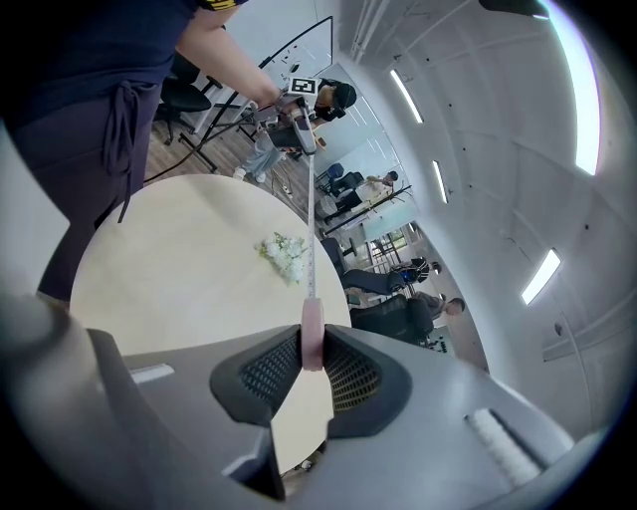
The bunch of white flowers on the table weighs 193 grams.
Next, the distance between point (323, 205) and point (403, 177). Report lengths in inches. Format: JSON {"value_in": 123.8}
So how far is the point @ (311, 335) from point (388, 155)? Report lengths in inches. Format: JSON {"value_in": 197.3}
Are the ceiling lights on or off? The ceiling lights are on.
How much distance separates the camera from the point @ (311, 335)? Report lengths in inches. Format: JSON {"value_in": 3.8}
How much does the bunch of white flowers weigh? 193 grams
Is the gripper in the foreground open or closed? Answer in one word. Closed
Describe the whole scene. A gripper holds a pink object over a round, pale table with a bunch of white flowers on it, and a long thin strip stretches from the object toward another device held by a person. Someone in dark clothes stands beside the table. Behind them is an office-like room with chairs, several other people and bright ceiling lights.
